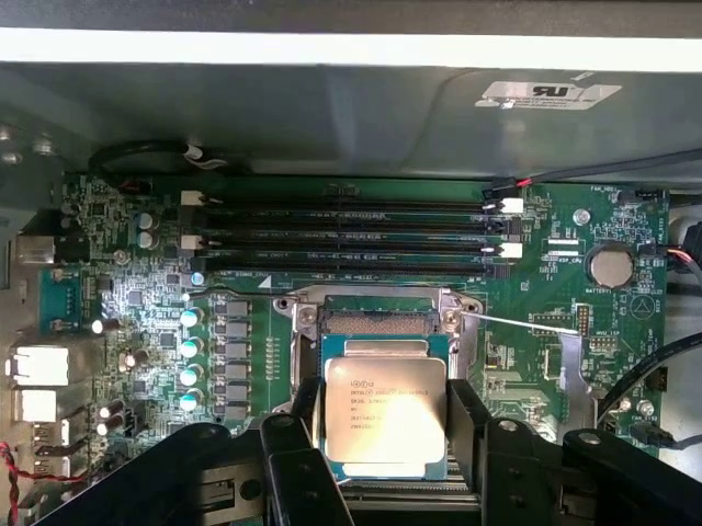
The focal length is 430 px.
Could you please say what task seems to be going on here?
A gripper seems to be installing a processor on a motherboard or removing it.

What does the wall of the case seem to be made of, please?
It seems to be made of metal.

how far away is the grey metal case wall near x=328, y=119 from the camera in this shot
About 13.5 centimetres.

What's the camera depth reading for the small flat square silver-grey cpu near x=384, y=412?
The small flat square silver-grey cpu near x=384, y=412 sits about 13.8 centimetres away.

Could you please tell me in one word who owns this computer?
Unknown

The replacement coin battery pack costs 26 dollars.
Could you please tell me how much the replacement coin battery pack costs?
The replacement coin battery pack costs 26 dollars.

